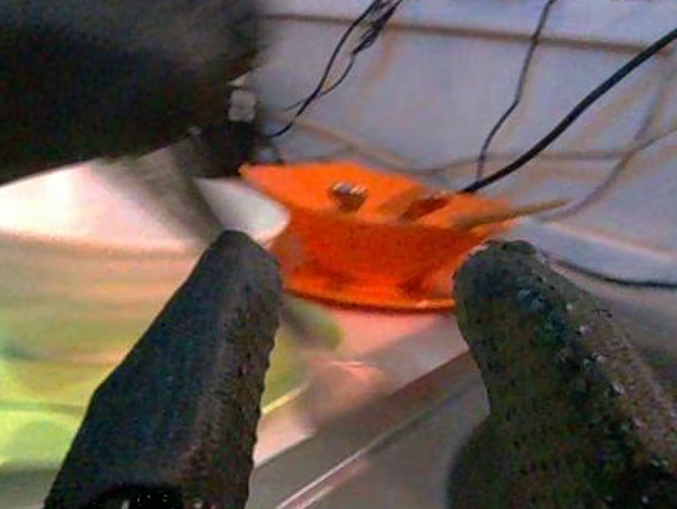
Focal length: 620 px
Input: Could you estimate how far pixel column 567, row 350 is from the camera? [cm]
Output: Around 7 centimeters.
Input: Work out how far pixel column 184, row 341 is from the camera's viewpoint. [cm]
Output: 7 centimeters from the camera.
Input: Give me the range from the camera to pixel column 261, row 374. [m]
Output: Pixel column 261, row 374 sits about 0.08 meters away.
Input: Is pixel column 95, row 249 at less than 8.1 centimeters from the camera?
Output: no
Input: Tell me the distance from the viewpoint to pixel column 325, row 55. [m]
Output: Roughly 0.70 meters from the viewpoint.
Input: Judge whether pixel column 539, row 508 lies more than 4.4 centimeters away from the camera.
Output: yes
